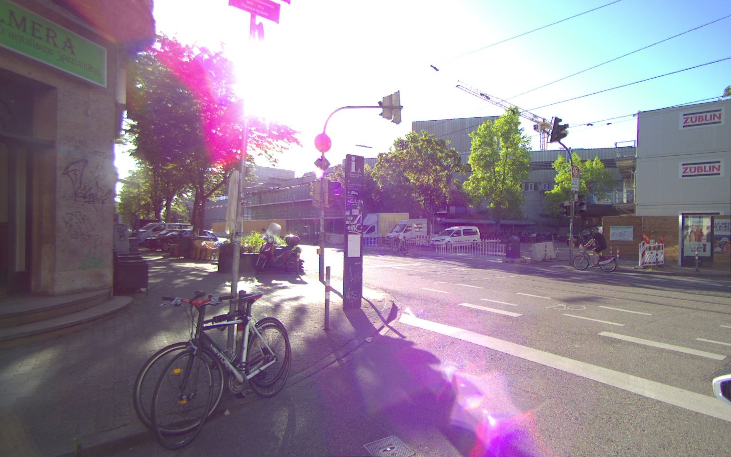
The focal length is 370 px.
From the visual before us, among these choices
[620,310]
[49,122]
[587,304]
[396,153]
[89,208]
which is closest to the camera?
[49,122]

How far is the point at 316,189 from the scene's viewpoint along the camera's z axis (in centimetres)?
1189

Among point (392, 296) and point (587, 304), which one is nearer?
point (587, 304)

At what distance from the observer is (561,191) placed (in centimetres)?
4748

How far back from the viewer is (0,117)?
515 cm

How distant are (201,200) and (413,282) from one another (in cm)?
1583

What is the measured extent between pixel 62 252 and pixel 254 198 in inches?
2918

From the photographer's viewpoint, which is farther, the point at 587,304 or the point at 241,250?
the point at 241,250

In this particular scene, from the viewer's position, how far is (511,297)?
8618 mm

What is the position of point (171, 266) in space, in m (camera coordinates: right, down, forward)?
(-6.57, 1.11, 12.53)

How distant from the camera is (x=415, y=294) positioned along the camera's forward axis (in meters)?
9.21

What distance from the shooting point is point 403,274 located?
13185 mm

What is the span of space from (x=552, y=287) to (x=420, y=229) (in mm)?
27614

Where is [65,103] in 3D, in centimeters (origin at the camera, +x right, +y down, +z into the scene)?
(-450, -183, 557)

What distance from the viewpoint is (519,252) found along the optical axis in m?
24.9

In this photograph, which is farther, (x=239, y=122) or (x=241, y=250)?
(x=241, y=250)

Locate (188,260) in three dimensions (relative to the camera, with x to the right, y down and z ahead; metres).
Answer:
(-7.36, 1.15, 15.36)

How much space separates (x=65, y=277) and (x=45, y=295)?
13.6 inches

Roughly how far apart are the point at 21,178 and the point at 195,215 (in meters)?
20.2

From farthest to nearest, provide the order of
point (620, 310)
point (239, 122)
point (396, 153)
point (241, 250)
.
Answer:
point (396, 153) → point (241, 250) → point (620, 310) → point (239, 122)

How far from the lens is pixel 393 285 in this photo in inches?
421

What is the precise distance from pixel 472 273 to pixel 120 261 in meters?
10.4

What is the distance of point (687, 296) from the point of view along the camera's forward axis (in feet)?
29.4
